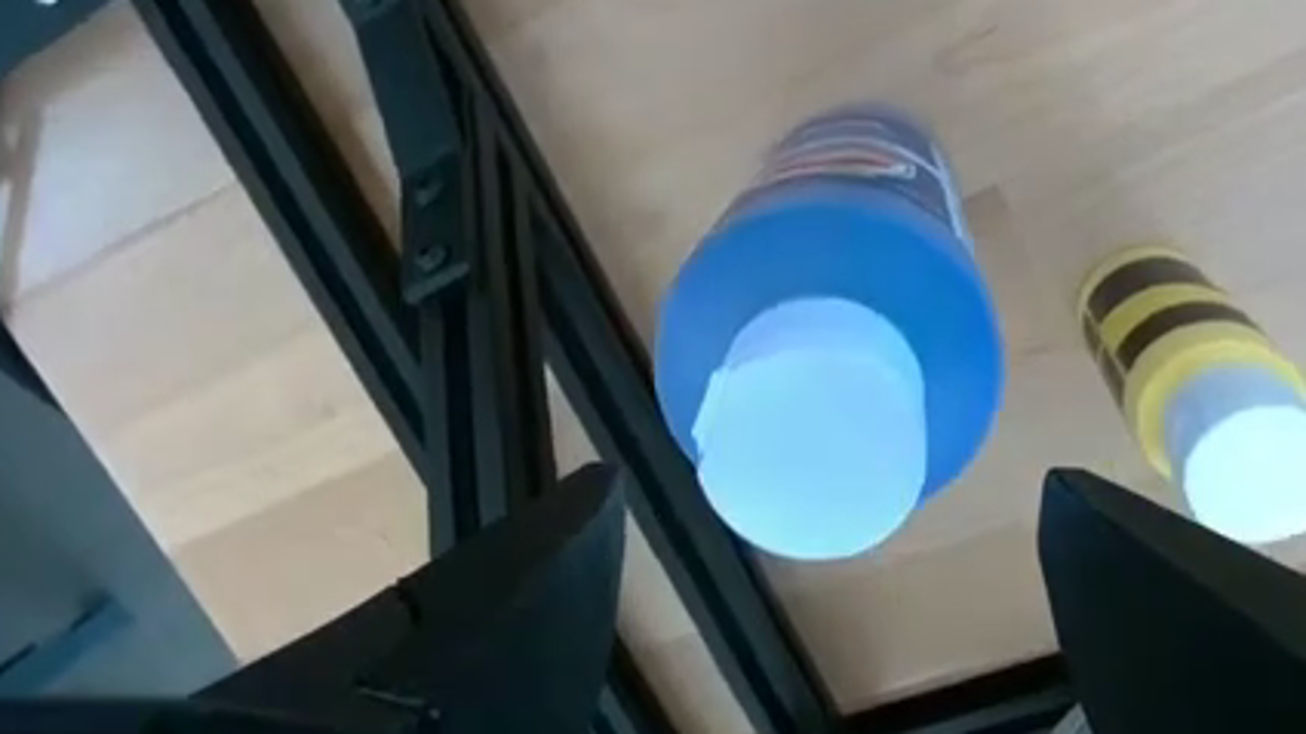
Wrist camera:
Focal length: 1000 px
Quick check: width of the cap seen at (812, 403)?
Around 1.1 inches.
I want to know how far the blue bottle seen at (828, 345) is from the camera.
Around 4.8 inches.
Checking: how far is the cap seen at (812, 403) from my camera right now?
Around 4.7 inches.
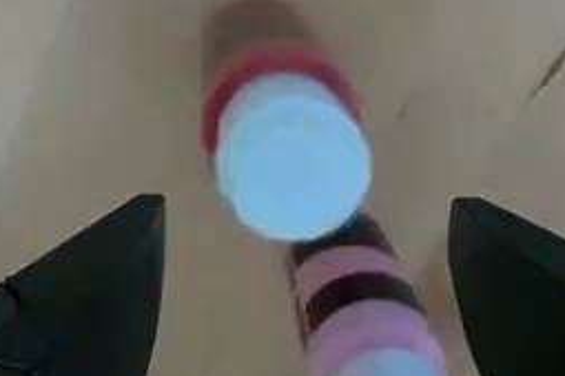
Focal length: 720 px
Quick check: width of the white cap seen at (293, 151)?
Around 1.0 inches.
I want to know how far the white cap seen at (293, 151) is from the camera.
Around 5.0 inches.
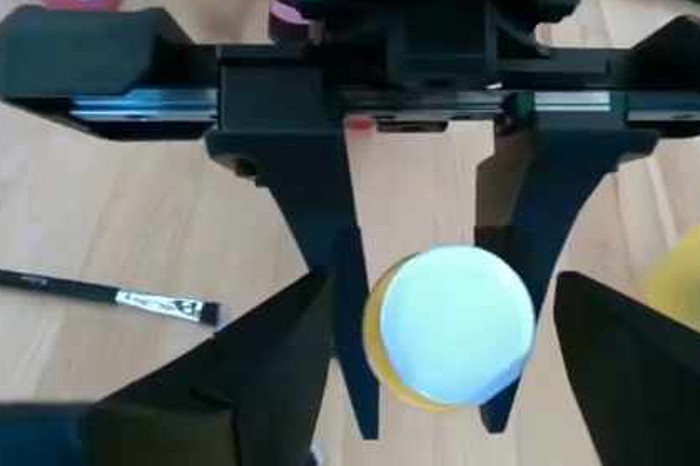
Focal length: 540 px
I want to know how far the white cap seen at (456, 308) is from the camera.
Around 3.7 inches.
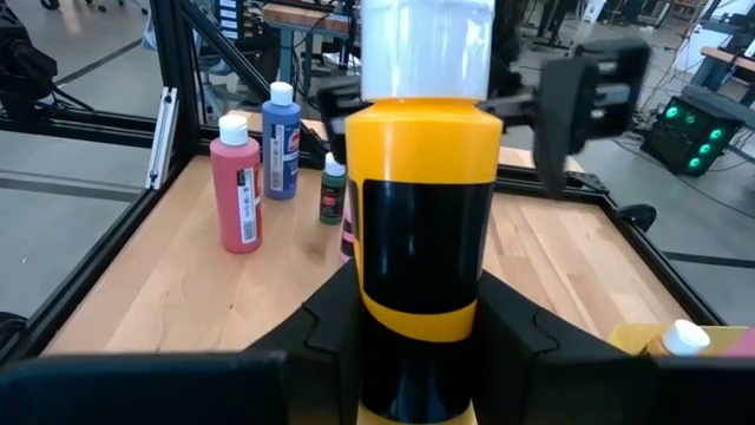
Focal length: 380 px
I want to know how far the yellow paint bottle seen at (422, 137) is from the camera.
Around 2.7 inches.
